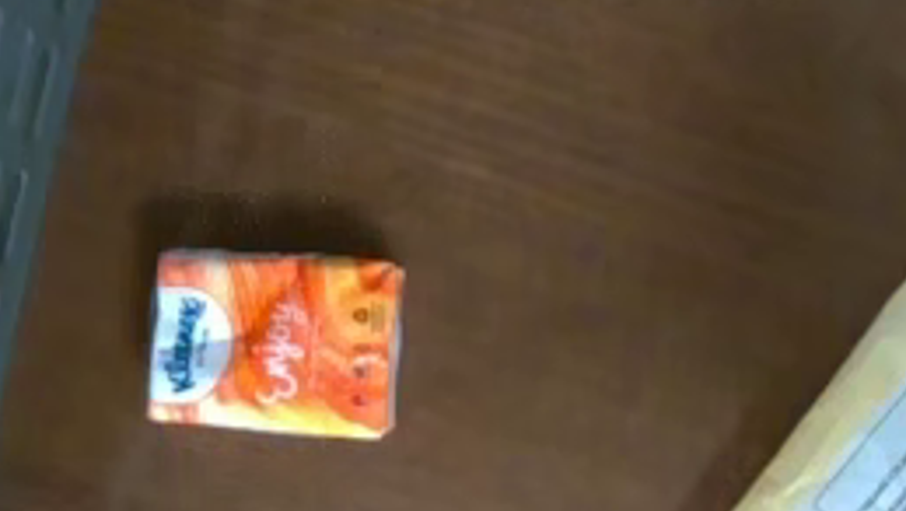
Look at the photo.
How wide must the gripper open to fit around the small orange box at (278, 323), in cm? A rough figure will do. 5 cm
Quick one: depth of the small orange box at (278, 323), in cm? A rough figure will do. 34 cm
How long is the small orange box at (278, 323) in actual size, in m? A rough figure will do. 0.07 m
